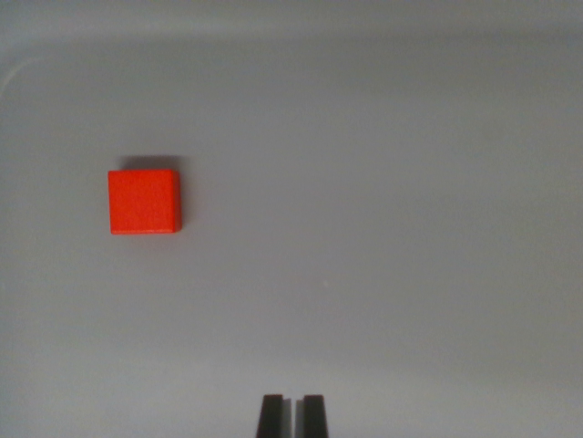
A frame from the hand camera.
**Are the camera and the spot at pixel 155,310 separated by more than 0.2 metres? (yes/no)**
Yes

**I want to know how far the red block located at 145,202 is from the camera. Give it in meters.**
Approx. 0.385 metres

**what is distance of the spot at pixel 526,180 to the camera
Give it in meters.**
Approx. 0.398 metres

